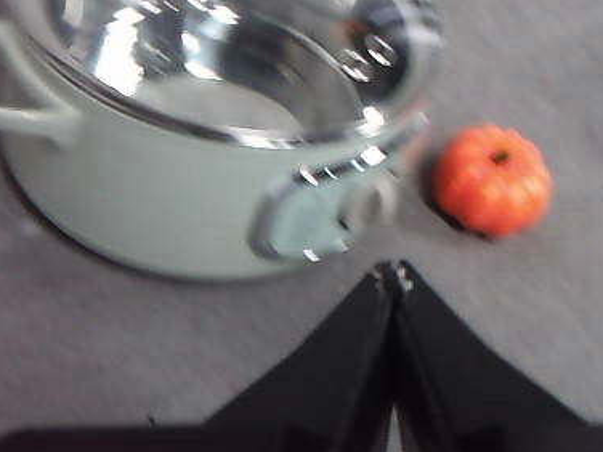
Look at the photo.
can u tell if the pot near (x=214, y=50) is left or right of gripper left
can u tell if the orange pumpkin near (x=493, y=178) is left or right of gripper right
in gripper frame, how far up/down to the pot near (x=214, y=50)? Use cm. down by 4.7
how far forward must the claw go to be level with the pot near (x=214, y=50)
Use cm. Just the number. 37.8
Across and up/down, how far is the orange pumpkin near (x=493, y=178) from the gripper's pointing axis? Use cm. right by 6.9, then down by 12.6
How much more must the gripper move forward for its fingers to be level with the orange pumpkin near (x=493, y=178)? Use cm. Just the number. 33.7
